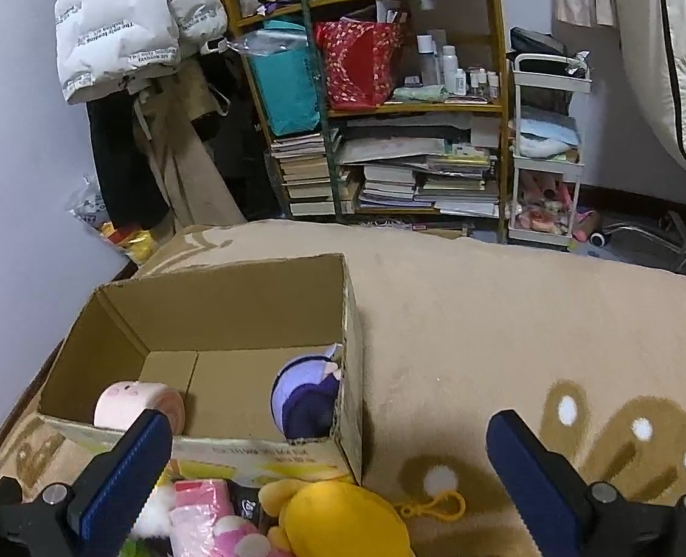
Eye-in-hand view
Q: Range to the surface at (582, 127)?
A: 81.6 cm
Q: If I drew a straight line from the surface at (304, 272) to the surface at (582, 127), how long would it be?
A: 96.5 cm
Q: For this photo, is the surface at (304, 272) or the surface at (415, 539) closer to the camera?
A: the surface at (415, 539)
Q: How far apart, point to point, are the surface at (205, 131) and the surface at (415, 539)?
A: 114.0 cm
